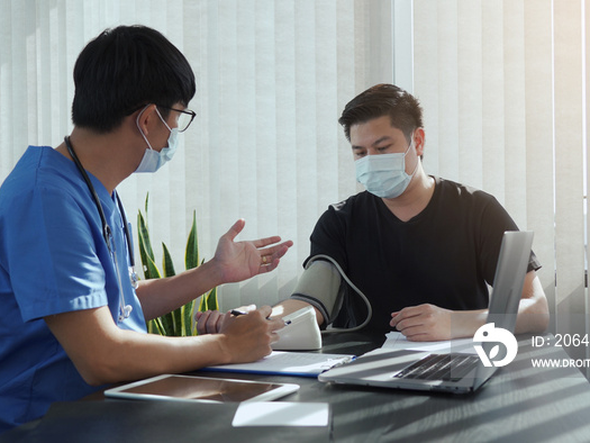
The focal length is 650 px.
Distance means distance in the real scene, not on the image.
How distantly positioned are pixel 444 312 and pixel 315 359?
1.24ft

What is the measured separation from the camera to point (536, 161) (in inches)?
104

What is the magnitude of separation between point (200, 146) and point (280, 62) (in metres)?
0.52

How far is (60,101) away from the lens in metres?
3.12

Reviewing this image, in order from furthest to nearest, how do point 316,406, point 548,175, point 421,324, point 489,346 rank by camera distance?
1. point 548,175
2. point 421,324
3. point 489,346
4. point 316,406

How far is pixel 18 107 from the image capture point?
3.14 meters

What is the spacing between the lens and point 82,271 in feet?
3.65

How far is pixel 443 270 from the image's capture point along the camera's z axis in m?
1.93

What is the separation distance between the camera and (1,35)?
313 cm

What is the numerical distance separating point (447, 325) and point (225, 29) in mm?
1943

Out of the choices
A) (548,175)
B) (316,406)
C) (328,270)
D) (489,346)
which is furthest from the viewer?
(548,175)

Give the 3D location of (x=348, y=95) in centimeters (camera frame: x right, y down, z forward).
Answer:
(24, -55, 287)

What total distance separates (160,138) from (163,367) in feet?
1.69

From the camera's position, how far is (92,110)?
131cm

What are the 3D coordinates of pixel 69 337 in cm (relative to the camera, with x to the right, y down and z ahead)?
(-38, 20, 110)

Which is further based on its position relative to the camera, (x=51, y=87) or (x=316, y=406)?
(x=51, y=87)

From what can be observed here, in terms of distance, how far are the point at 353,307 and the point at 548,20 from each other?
1.50 meters

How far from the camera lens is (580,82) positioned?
8.53ft

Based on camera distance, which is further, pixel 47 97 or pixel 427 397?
pixel 47 97

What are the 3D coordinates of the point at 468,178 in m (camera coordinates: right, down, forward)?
(0.72, -0.18, 2.74)

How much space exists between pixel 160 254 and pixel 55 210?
1.85 m

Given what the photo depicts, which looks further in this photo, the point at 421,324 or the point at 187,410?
the point at 421,324

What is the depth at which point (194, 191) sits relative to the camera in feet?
9.73
